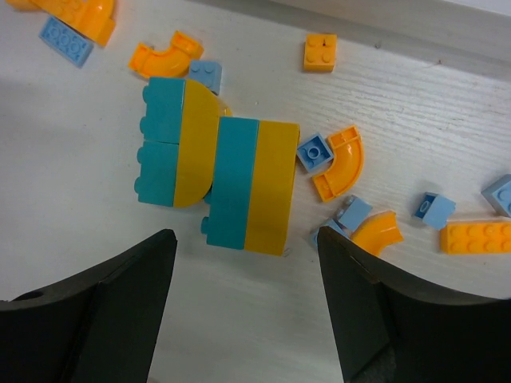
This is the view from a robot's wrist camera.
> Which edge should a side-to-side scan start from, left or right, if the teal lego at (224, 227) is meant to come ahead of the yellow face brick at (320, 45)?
left
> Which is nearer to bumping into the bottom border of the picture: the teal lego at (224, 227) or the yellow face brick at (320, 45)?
the teal lego
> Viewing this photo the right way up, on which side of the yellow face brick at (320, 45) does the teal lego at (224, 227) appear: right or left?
left
